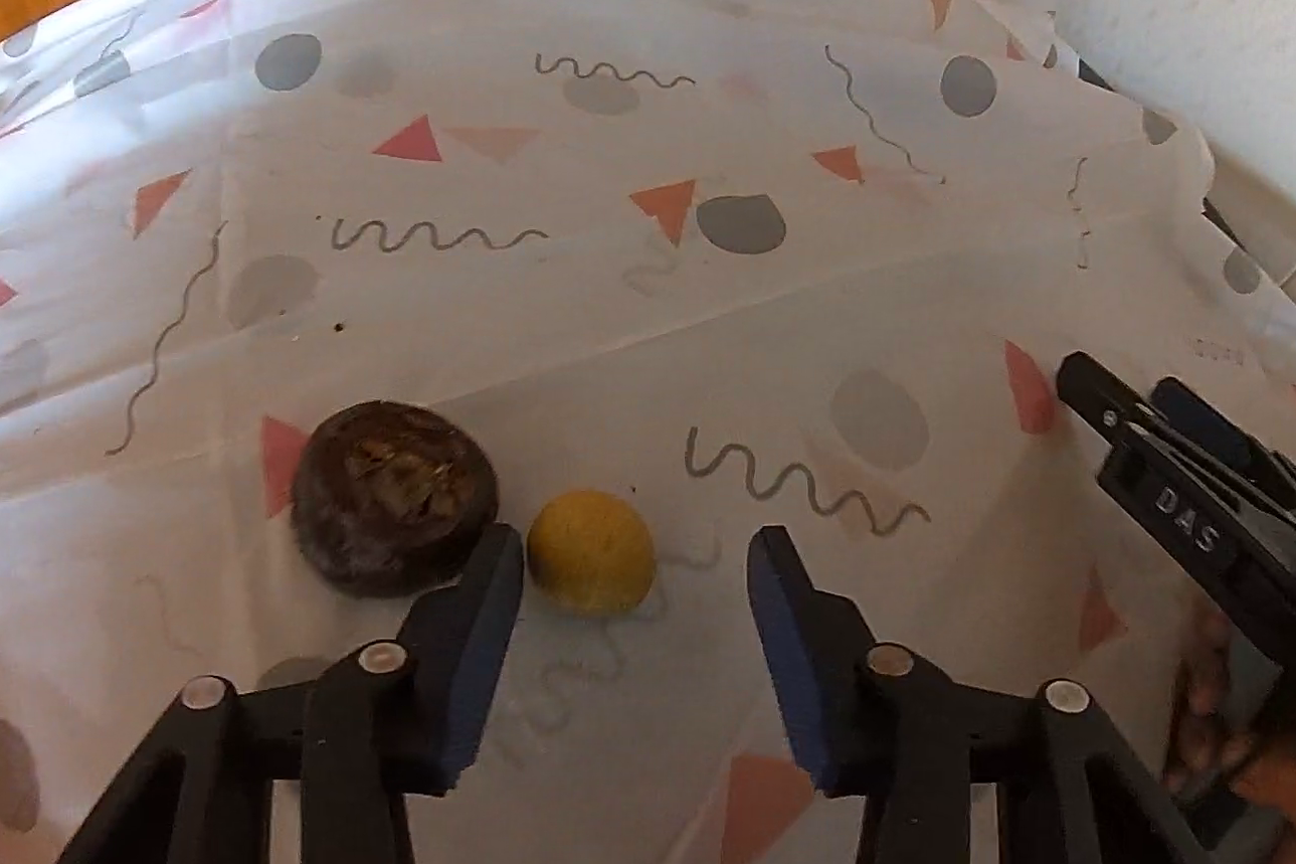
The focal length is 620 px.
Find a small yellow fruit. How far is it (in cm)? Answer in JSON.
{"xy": [589, 551], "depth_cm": 11.8}
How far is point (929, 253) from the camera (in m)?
0.206
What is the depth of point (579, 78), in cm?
23.3
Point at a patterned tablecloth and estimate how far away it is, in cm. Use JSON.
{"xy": [638, 180], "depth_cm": 20.2}
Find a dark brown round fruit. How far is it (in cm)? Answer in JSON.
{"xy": [393, 512], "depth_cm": 11.3}
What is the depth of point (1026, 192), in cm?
24.2
